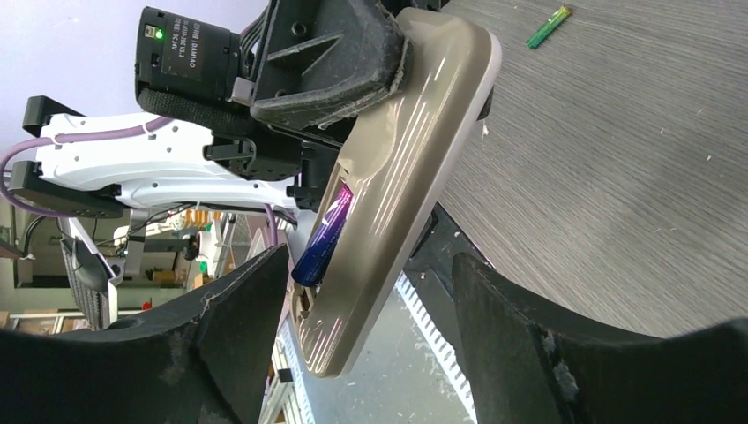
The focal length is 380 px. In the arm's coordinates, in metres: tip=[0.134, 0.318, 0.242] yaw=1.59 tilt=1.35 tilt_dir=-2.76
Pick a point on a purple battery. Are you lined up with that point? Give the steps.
Purple battery: at (310, 268)
Going straight down, the gripper lands at: (368, 256)
Error right in the image ≈ -0.006 m
Error up in the image ≈ -0.006 m
Image right, in the arm's axes = (cos(yaw), sin(yaw)) = (cos(1.59), sin(1.59)) = (-0.019, 1.000)
Image up, in the arm's axes = (-sin(yaw), cos(yaw)) = (-1.000, -0.019)
Move = error right · image right + error up · image up = -0.006 · (-0.019, 1.000) + (-0.006) · (-1.000, -0.019) = (0.006, -0.006) m
Goal = tip + move = (0.134, 0.318) + (0.006, -0.006) = (0.140, 0.312) m
Length of the move = √(0.006² + (-0.006)²) = 0.008 m
Lined up (within 0.02 m)? 0.008 < 0.02, so yes
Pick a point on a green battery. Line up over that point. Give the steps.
Green battery: at (534, 43)
Going straight down, the gripper lands at: (368, 256)
Error right in the image ≈ -0.049 m (measured parallel to the ground, though from here the point appears right of the landing spot)
Error up in the image ≈ 0.226 m
Image right, in the arm's axes = (cos(yaw), sin(yaw)) = (cos(1.59), sin(1.59)) = (-0.019, 1.000)
Image up, in the arm's axes = (-sin(yaw), cos(yaw)) = (-1.000, -0.019)
Move = error right · image right + error up · image up = -0.049 · (-0.019, 1.000) + 0.226 · (-1.000, -0.019) = (-0.225, -0.053) m
Goal = tip + move = (0.134, 0.318) + (-0.225, -0.053) = (-0.091, 0.265) m
Length of the move = √((-0.225)² + (-0.053)²) = 0.231 m
Lined up before moving (within 0.02 m)? 0.231 ≥ 0.02, so no
